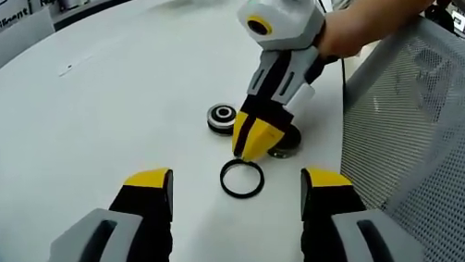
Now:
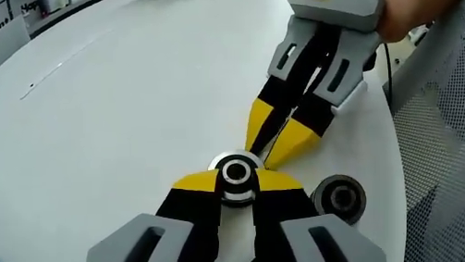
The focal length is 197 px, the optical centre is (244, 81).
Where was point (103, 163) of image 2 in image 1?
[138, 113]
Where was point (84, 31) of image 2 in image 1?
[112, 29]
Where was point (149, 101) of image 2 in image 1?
[172, 80]
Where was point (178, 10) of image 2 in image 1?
[194, 19]
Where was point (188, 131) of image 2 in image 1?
[197, 97]
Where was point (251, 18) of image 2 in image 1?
hidden
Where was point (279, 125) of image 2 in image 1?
moved
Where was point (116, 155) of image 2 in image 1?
[148, 109]
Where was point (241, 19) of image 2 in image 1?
[243, 31]
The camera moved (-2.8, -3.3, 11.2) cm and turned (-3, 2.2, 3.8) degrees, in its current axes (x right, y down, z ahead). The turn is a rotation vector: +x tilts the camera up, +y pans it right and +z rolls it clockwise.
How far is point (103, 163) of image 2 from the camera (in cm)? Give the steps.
Match in image 1: (138, 113)
Lens distortion: too large to triangulate
Depth ≈ 13.6 cm
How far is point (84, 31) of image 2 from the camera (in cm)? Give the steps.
Match in image 1: (112, 29)
Lens distortion: too large to triangulate
Depth ≈ 42.5 cm
